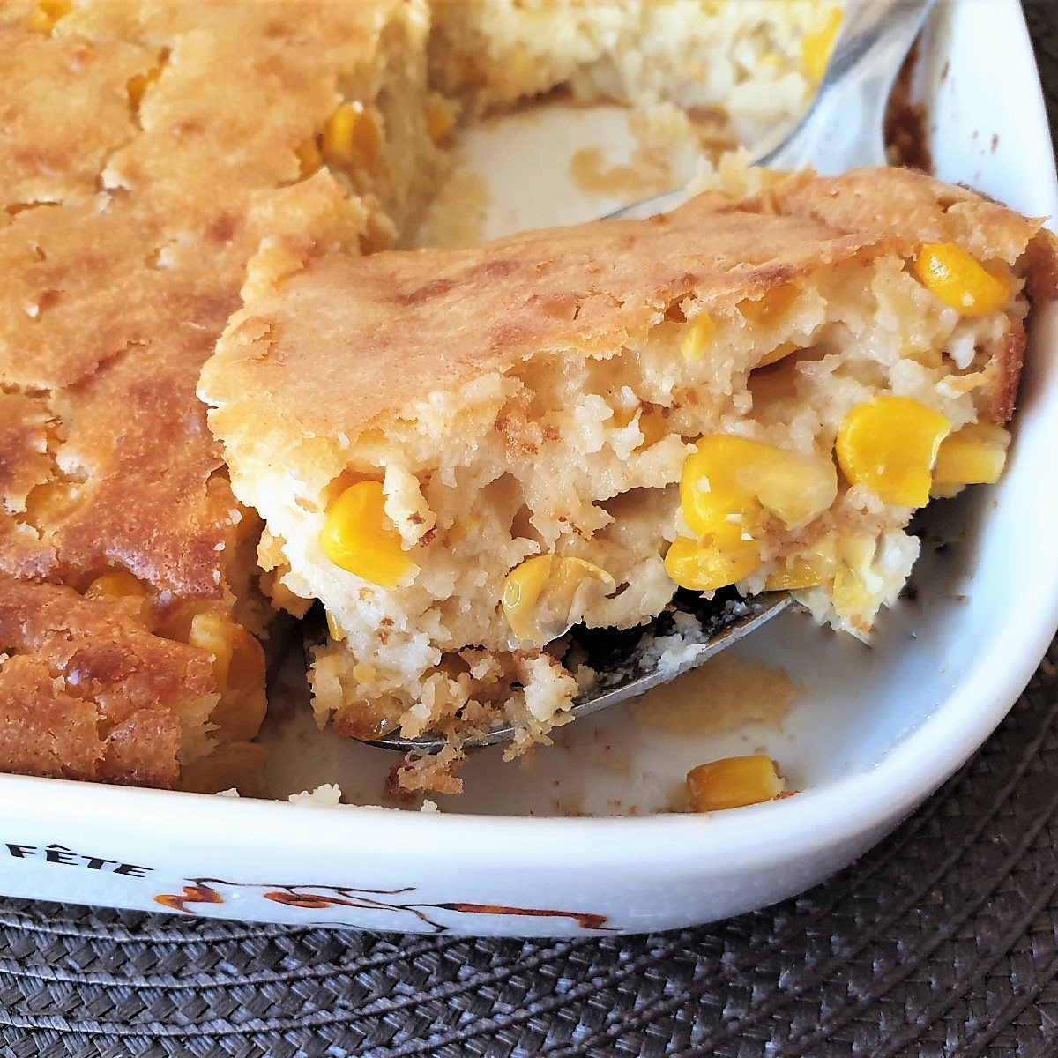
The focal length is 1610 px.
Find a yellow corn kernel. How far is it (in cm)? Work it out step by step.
Pixel: (753, 485)
Opposite edges: (679, 485), (836, 482)
Apparent size = √((836 - 679)² + (485 - 482)²) = 157 px
Actual size ≈ 1.2 cm
Depth = focal length · actual size / apparent size = 1610 · 1.2 / 157 = 12.3 cm
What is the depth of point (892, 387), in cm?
12.6
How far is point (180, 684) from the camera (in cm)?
12.0
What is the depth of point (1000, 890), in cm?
12.8
